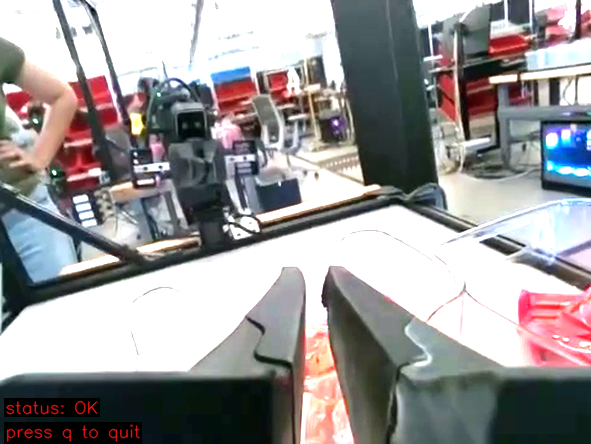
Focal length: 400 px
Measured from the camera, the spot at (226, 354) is 6.1 cm away.
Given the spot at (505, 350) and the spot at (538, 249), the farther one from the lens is the spot at (538, 249).
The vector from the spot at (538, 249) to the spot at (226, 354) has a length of 53.6 cm.
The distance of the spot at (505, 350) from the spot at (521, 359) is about 1.5 cm.
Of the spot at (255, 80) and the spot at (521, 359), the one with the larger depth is the spot at (255, 80).
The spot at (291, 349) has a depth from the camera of 6.4 cm.
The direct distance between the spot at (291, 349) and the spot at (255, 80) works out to 404.5 cm.
